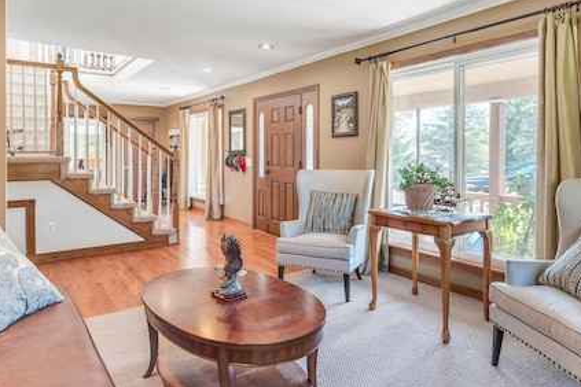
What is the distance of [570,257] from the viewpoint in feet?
6.70

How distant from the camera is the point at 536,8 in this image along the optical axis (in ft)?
8.62

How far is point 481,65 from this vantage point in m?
3.13

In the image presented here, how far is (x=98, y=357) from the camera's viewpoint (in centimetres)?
164

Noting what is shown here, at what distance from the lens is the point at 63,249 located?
4775 millimetres

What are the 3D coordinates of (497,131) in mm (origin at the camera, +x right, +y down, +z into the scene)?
(1719, -520, 3063)

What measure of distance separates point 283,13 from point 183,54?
2.00 metres

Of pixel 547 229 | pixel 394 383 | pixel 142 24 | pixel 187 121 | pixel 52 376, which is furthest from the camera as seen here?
pixel 187 121

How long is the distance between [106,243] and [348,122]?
3238 millimetres

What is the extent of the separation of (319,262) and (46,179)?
3292 mm

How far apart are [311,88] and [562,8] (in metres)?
2.99

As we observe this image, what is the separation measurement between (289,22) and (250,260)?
103 inches

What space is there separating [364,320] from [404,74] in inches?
94.1

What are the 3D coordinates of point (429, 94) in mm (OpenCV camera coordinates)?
(1349, -968, 3611)

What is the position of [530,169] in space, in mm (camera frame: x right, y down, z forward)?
(1868, -190, 2879)

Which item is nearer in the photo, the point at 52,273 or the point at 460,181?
the point at 460,181

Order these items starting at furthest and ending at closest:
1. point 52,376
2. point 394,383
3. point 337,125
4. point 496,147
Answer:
point 337,125, point 496,147, point 394,383, point 52,376

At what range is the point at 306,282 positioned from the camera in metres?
3.76

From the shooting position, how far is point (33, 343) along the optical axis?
5.45 ft

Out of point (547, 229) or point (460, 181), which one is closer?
point (547, 229)

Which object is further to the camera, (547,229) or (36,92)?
(36,92)

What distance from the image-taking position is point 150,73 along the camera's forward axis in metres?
6.05

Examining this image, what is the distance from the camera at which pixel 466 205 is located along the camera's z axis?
3.36 metres
